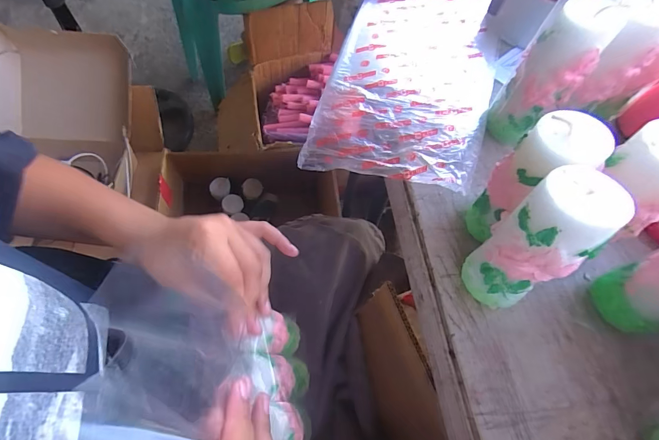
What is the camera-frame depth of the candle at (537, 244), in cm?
21.2
